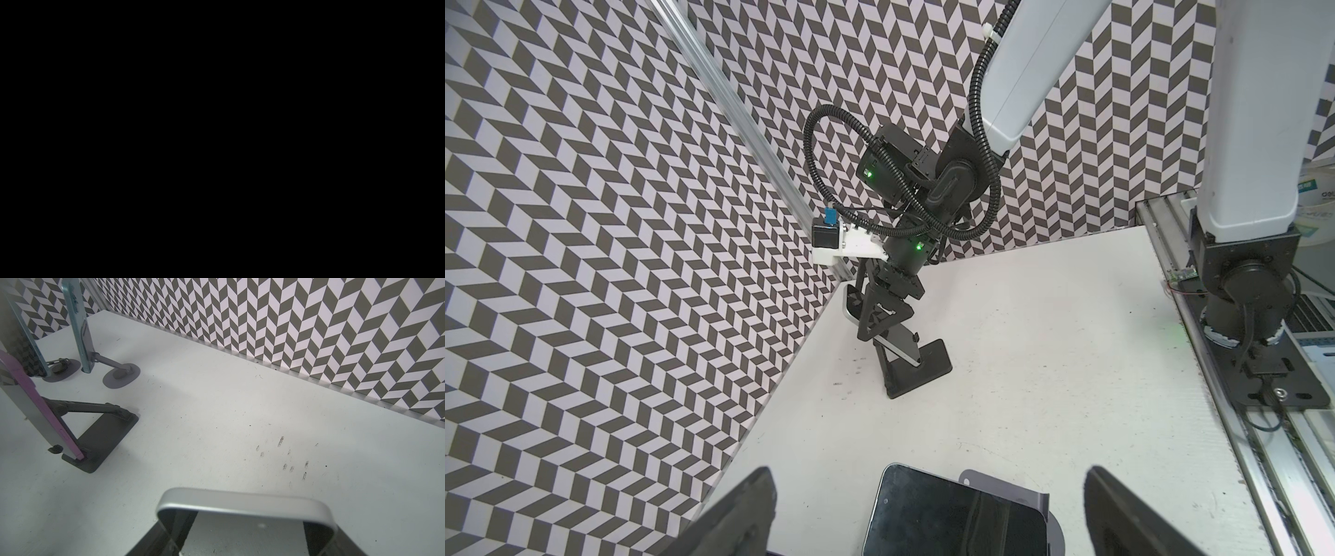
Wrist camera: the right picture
distance gripper fingertips→the black phone stand at (919,372)? Measure in meters.
~0.420 m

Give the lateral move that would center the gripper on the silver-edged phone at (895,348). Measure in meters.
Left 0.037 m

How much farther forward along the tool axis is the silver-edged phone at (895,348) than the fingertips? Measure in meters.
~0.331 m

